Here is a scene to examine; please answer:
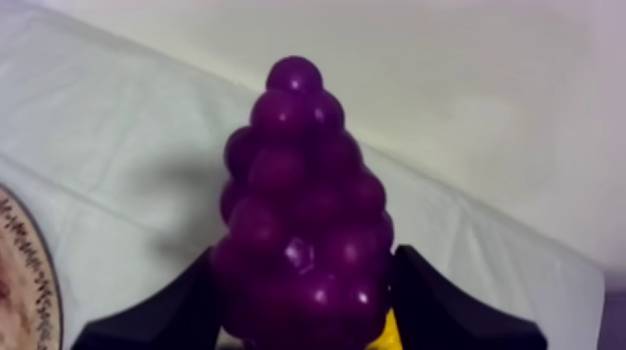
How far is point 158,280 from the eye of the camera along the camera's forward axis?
340 mm

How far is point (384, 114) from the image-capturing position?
0.413 meters

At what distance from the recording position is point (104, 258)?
32.5cm

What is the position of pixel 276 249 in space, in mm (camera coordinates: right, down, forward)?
(-13, 21, 99)

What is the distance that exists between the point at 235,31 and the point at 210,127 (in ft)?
0.371

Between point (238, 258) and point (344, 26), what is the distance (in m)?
0.281

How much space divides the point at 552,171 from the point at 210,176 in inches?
16.74

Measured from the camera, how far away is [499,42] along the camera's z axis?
0.953 feet

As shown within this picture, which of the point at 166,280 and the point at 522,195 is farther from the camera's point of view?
the point at 522,195

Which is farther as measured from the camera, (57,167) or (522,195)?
(522,195)

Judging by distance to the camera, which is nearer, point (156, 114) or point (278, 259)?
point (278, 259)

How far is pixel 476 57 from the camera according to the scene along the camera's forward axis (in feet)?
1.026

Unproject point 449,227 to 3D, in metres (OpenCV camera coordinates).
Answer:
(0.170, 0.069, 0.464)

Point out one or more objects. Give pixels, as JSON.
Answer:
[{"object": "yellow basket", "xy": [390, 331]}]

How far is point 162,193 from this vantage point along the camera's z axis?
0.364m

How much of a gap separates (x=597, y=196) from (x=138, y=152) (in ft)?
2.000

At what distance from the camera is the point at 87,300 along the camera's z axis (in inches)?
12.08

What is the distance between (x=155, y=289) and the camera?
1.101 feet
